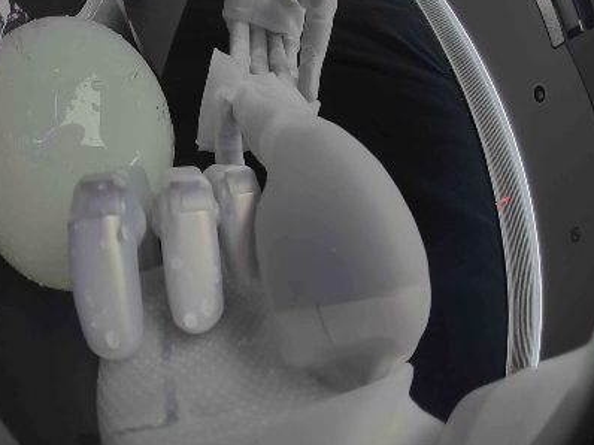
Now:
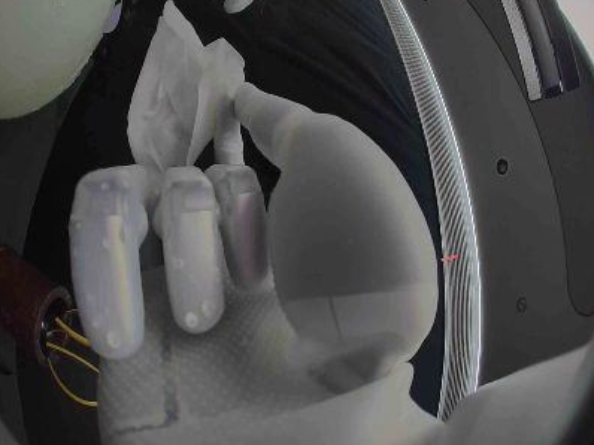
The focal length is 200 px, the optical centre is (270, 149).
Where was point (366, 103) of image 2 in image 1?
[394, 70]
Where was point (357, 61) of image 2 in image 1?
[376, 29]
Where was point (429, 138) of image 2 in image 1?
[462, 80]
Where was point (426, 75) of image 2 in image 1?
[446, 16]
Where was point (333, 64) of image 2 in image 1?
[354, 43]
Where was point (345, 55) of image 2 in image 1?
[363, 28]
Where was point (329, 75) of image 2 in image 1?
[352, 55]
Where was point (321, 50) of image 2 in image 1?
[339, 32]
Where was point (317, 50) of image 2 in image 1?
[335, 34]
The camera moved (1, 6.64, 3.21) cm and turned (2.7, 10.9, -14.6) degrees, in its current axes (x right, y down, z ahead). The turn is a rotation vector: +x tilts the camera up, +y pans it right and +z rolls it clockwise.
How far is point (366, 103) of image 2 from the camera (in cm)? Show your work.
Match in image 1: (394, 70)
Lens distortion: too large to triangulate
Estimated depth ≈ 109.8 cm
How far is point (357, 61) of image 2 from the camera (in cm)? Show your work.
Match in image 1: (376, 29)
Lens distortion: too large to triangulate
Estimated depth ≈ 121.1 cm
